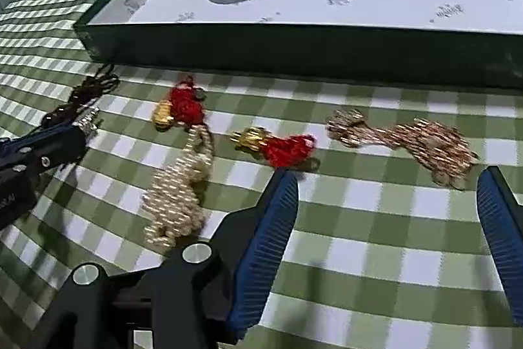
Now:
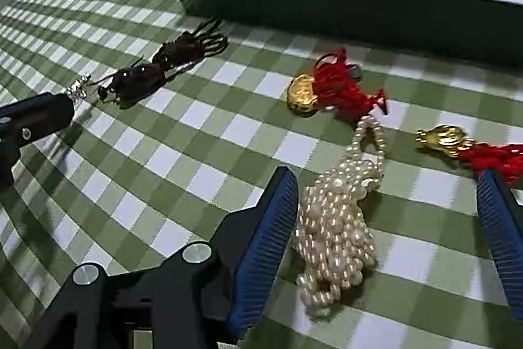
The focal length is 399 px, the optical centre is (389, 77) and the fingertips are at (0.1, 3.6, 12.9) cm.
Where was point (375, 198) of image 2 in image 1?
[204, 186]
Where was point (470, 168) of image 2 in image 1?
[268, 158]
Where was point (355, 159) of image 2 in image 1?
[188, 158]
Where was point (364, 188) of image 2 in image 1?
[189, 178]
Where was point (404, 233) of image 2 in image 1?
[219, 209]
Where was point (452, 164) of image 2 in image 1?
[257, 156]
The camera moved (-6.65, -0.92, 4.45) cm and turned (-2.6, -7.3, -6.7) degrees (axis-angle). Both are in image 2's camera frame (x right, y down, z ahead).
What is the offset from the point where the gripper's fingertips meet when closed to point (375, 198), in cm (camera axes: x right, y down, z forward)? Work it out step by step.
Same point in image 1: (204, 186)
Lens distortion: too large to triangulate
Estimated depth ≈ 13.8 cm
Right of the camera ≈ -0.5 cm
Down from the camera ≈ 4.4 cm
Offset = (right, down, depth) − fingertips = (-0.5, 4.4, 13.8) − (0.1, 3.6, 12.9) = (-0.6, 0.8, 0.9) cm
Is that point where the fingertips would close? maybe
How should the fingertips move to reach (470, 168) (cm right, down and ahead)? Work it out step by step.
Same point in image 1: (268, 158)
Lens distortion: small
With the camera's turn undone = (268, 158) rotated by (2.6, 7.3, 6.7) degrees = (315, 126)
Parallax in x = 315 − 470 = -155 px
Pixels from centre = 315 − 389 = -74 px
Depth = (focal length × move right − pixels from centre × move ahead) / parallax = (399 × (-6.65) − (-74) × 4.45) / (-155) = (-2653.35 − (-329.3)) / (-155) = -2324.05 / (-155) = 15.0 cm
Right of the camera ≈ 3.2 cm
Down from the camera ≈ 3.5 cm
Offset = (right, down, depth) − fingertips = (3.2, 3.5, 15.0) − (0.1, 3.6, 12.9) = (3.1, -0.1, 2.1) cm
Is that point where the fingertips would close? no
